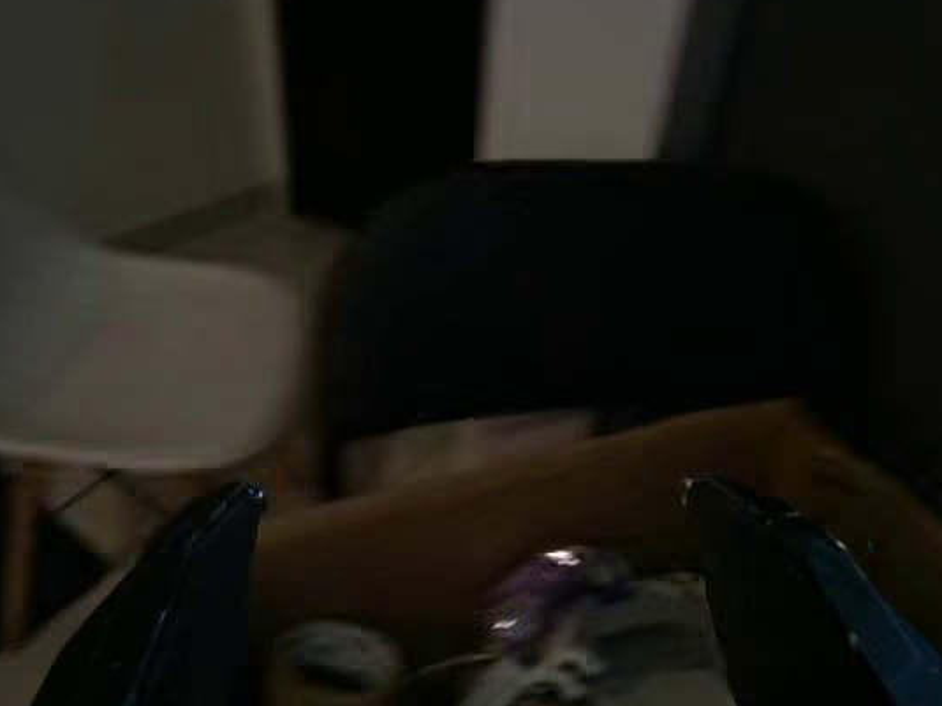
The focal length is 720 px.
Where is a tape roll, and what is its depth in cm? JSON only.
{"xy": [333, 671], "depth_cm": 41.3}
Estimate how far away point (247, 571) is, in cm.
10.3
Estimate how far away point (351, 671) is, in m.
0.414
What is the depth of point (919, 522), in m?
0.422
